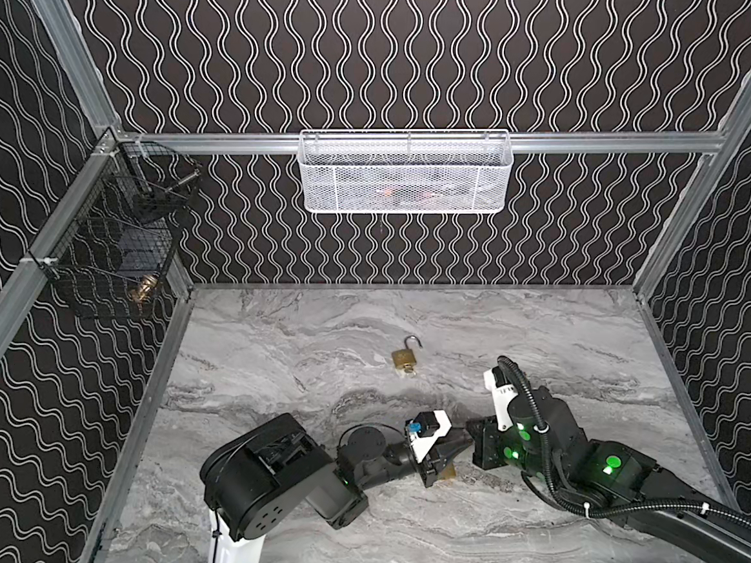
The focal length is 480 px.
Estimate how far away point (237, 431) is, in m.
0.98
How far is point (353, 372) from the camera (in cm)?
106.9
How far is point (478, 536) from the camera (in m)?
0.85
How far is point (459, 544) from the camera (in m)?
0.84
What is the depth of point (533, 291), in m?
1.23
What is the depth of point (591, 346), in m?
1.12
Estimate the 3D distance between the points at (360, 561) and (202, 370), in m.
0.54
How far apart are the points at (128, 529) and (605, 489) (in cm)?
79.3
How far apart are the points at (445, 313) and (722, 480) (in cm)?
67.0
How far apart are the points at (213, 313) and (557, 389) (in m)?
0.83
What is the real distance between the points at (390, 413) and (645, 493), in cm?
56.4
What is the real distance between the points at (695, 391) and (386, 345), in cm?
69.3
